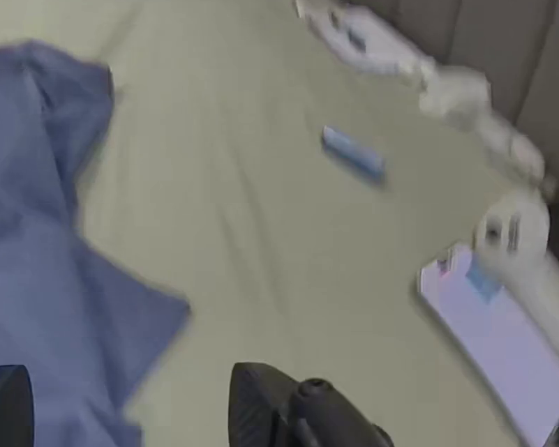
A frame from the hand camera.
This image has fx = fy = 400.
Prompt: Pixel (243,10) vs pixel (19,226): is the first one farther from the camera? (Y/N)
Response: Y

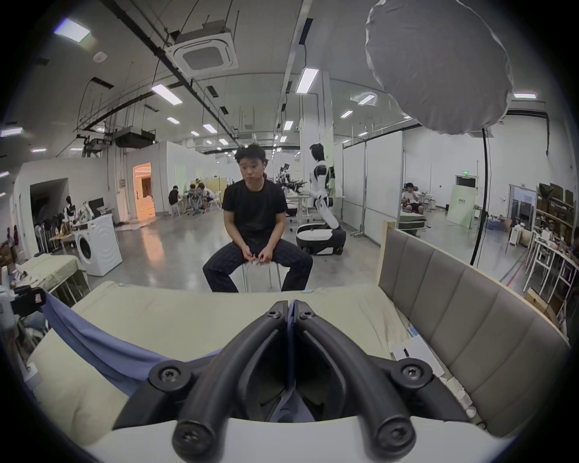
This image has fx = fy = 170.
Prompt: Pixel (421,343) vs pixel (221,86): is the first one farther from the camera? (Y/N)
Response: N

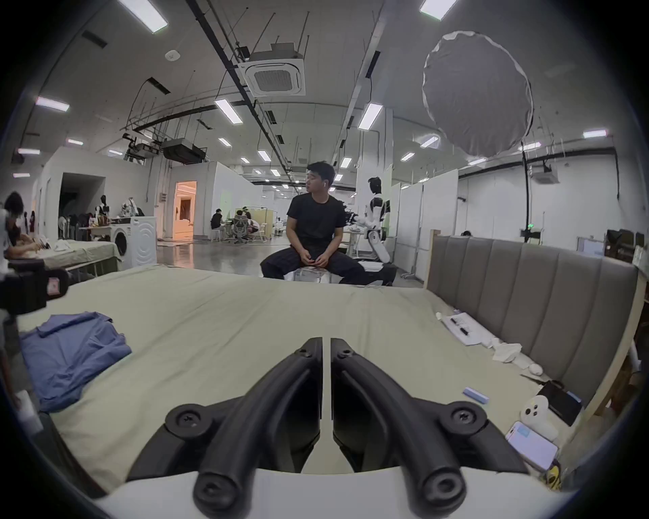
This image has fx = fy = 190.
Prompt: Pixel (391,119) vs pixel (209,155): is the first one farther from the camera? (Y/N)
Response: N

